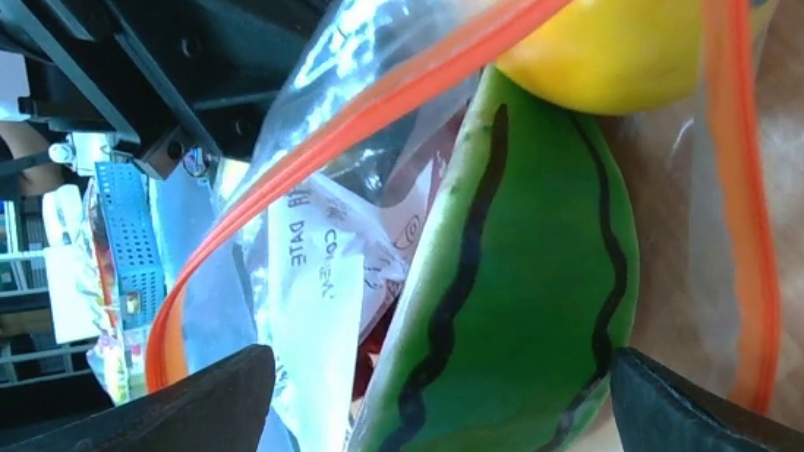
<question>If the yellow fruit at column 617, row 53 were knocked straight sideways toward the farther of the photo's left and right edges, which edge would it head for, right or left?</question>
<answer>Left</answer>
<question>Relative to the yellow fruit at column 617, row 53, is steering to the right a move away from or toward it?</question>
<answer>Toward</answer>
